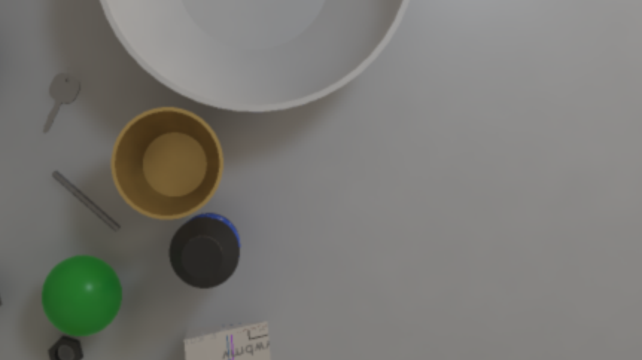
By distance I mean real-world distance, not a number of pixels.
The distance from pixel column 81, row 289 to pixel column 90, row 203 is 9.0 centimetres.
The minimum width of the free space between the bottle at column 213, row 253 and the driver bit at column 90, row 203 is 5.1 centimetres.
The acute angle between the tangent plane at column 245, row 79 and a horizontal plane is 44 degrees.
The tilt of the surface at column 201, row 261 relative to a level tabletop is 0 degrees.
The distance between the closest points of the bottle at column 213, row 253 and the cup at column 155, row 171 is 0.4 centimetres.
